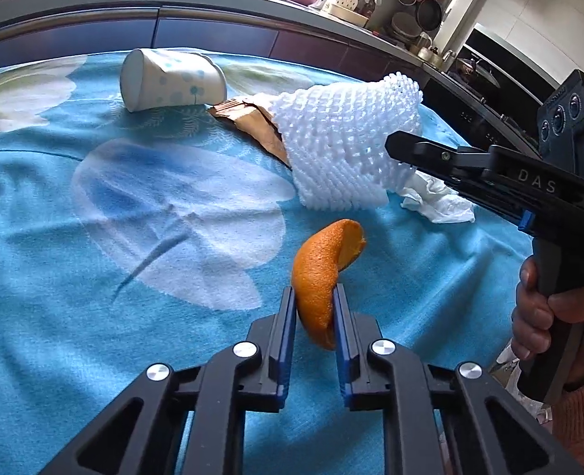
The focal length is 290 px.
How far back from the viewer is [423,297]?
0.185m

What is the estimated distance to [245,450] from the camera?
9.0 cm

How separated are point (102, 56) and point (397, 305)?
37.9 cm

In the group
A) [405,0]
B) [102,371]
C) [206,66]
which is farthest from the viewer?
[405,0]

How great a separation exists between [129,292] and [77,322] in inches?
1.19

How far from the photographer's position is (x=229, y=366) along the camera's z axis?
2.91 inches

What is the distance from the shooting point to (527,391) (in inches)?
4.68

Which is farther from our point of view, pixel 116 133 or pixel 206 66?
pixel 206 66

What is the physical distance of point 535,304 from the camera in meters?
0.125

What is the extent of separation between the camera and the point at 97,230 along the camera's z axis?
5.00 inches

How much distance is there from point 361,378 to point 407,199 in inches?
7.91

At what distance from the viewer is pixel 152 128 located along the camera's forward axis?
7.62 inches

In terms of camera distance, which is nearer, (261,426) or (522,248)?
(261,426)

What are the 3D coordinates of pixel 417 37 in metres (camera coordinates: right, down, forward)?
(0.831, -1.351, 1.456)

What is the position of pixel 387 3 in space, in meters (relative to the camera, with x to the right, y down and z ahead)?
(0.588, -1.496, 1.305)

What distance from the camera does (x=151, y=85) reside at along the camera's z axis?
0.176 meters

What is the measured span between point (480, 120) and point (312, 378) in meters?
1.584

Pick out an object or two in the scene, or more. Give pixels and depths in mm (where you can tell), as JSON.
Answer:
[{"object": "blue tablecloth", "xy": [76, 270], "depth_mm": 109}, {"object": "paper cup", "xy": [169, 78], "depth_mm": 181}, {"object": "orange peel", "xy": [322, 274], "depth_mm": 124}, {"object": "white foam net", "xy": [346, 153]}]
